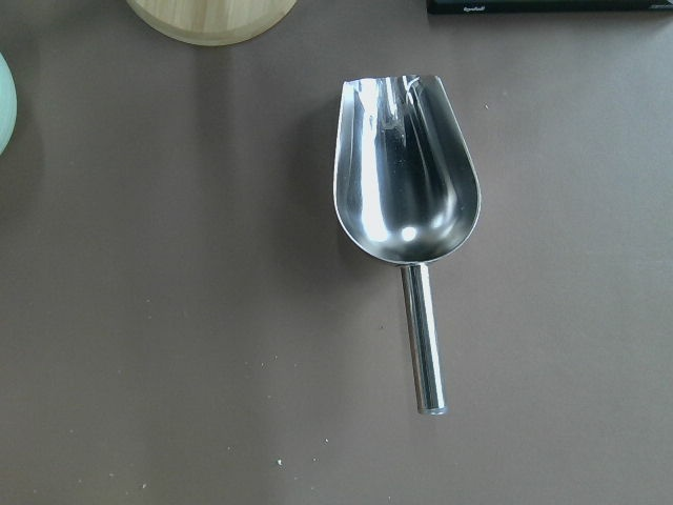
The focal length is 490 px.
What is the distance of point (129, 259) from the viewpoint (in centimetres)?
35.3

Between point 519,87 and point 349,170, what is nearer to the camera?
point 349,170

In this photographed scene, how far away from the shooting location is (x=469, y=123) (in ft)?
1.197

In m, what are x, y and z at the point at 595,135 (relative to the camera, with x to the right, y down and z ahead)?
(0.195, -0.087, 0.367)

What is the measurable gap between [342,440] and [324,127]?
0.751 ft

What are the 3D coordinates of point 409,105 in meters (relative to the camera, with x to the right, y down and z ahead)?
(0.051, -0.103, 0.346)

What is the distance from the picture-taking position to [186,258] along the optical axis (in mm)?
354

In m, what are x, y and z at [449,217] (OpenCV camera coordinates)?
(0.074, -0.022, 0.323)

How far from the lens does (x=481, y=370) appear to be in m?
0.356

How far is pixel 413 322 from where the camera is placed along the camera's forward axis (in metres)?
0.309

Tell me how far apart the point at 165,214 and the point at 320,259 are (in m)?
0.118

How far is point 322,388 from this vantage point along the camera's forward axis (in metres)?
0.353

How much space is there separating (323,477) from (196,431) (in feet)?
0.318

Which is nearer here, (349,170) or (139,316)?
(349,170)

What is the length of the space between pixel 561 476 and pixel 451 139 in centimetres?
25.6

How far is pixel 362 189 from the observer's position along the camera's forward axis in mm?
332

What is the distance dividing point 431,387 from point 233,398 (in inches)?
5.67

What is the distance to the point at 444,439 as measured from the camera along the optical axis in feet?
1.159

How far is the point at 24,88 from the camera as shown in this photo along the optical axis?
14.05 inches

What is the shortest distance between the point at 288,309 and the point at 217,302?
0.171ft

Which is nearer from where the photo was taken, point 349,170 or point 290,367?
point 349,170
